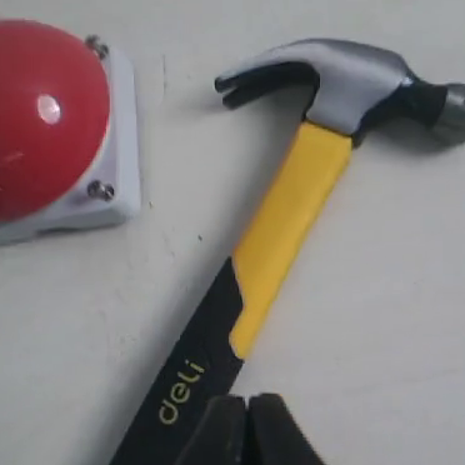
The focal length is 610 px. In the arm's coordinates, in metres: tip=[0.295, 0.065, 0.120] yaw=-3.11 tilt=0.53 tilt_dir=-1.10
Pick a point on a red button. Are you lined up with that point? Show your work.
Red button: at (8, 106)
Where the gripper would land: (317, 391)
Offset right in the picture: about -0.113 m
Offset up in the picture: about 0.108 m
Picture right, in the arm's axes = (cos(yaw), sin(yaw)) = (cos(-3.11), sin(-3.11)) = (-1.000, -0.032)
Picture up, in the arm's axes = (-sin(yaw), cos(yaw)) = (0.032, -1.000)
Move = offset right * picture right + offset up * picture up = -0.113 * (-1.000, -0.032) + 0.108 * (0.032, -1.000) = (0.116, -0.104) m
New position = tip + move = (0.295, 0.065) + (0.116, -0.104) = (0.411, -0.039) m
Length of the move = sqrt(0.116^2 + (-0.104)^2) = 0.156 m
Lined up (within 0.02 m)? 0.156 >= 0.02, so no
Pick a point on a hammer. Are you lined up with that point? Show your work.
Hammer: at (365, 86)
Where the gripper would land: (317, 391)
Offset right in the picture: about 0.020 m
Offset up in the picture: about 0.124 m
Picture right, in the arm's axes = (cos(yaw), sin(yaw)) = (cos(-3.11), sin(-3.11)) = (-1.000, -0.032)
Picture up, in the arm's axes = (-sin(yaw), cos(yaw)) = (0.032, -1.000)
Move = offset right * picture right + offset up * picture up = 0.020 * (-1.000, -0.032) + 0.124 * (0.032, -1.000) = (-0.016, -0.125) m
New position = tip + move = (0.295, 0.065) + (-0.016, -0.125) = (0.279, -0.060) m
Length of the move = sqrt((-0.016)^2 + (-0.125)^2) = 0.126 m
Lined up (within 0.02 m)? 0.126 >= 0.02, so no
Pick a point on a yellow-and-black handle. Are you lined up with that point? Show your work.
Yellow-and-black handle: at (201, 368)
Where the gripper would land: (317, 391)
Offset right in the picture: about -0.044 m
Offset up in the picture: about 0.009 m
Picture right, in the arm's axes = (cos(yaw), sin(yaw)) = (cos(-3.11), sin(-3.11)) = (-1.000, -0.032)
Picture up, in the arm's axes = (-sin(yaw), cos(yaw)) = (0.032, -1.000)
Move = offset right * picture right + offset up * picture up = -0.044 * (-1.000, -0.032) + 0.009 * (0.032, -1.000) = (0.044, -0.008) m
New position = tip + move = (0.295, 0.065) + (0.044, -0.008) = (0.339, 0.057) m
Length of the move = sqrt(0.044^2 + (-0.008)^2) = 0.045 m
Lined up (within 0.02 m)? 0.045 >= 0.02, so no
